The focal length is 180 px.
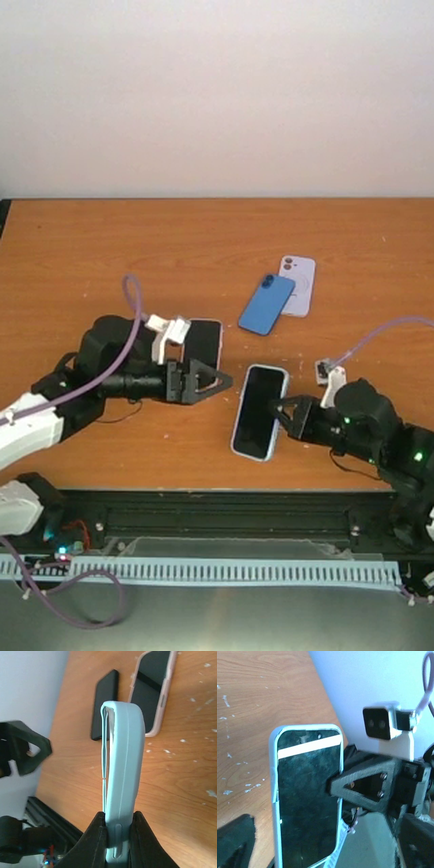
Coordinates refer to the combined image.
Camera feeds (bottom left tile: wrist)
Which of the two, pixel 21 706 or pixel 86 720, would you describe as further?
pixel 21 706

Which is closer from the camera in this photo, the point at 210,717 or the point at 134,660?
the point at 210,717

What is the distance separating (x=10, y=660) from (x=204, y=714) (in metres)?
0.717

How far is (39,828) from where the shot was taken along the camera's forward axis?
43.9cm

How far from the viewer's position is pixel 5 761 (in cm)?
22.5

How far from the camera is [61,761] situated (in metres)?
0.527

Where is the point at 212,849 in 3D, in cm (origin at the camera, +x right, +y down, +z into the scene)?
(10.6, 9.1, 17.3)

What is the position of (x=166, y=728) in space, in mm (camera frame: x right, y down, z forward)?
(84, -45, 249)

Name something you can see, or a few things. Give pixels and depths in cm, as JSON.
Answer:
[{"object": "matte black slab", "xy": [106, 688], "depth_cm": 38.2}, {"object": "pinkish case", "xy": [151, 689], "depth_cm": 27.5}, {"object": "phone case", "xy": [123, 764], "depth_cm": 6.6}]

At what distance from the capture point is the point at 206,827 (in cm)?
18.2

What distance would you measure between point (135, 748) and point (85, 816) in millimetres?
332

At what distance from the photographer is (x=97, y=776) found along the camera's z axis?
36.3 cm

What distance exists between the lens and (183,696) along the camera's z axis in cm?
23.8

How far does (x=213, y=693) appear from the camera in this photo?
0.205 metres

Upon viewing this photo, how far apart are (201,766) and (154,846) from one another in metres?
0.169

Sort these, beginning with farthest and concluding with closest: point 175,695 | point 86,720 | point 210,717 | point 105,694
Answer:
point 86,720
point 105,694
point 175,695
point 210,717

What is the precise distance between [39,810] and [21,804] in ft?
0.577

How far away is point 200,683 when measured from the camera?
22.2 cm
